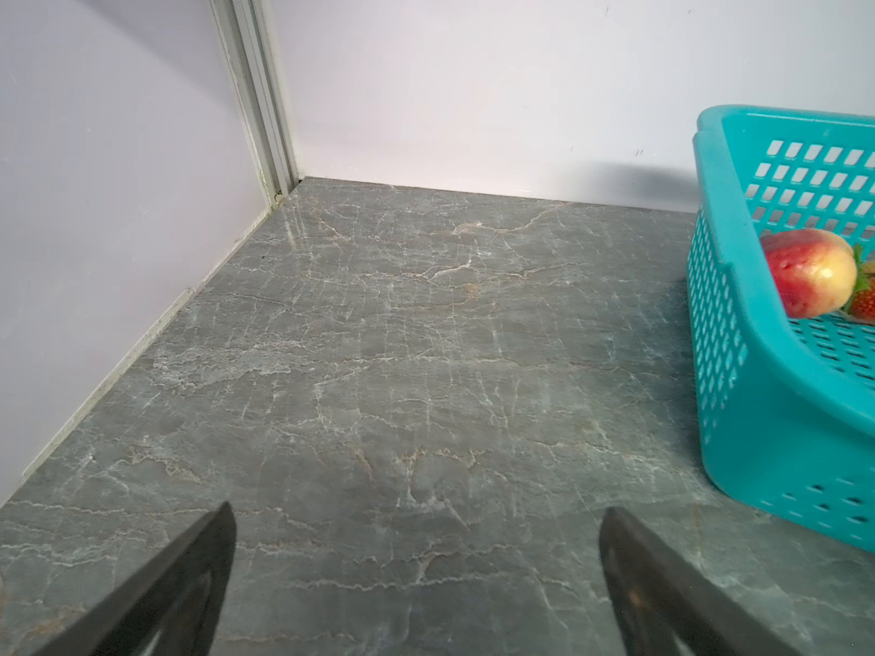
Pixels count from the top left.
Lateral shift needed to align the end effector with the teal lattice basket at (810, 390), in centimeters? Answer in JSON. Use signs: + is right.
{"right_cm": 11.6}
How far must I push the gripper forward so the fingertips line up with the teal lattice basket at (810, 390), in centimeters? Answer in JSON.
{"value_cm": 2.3}
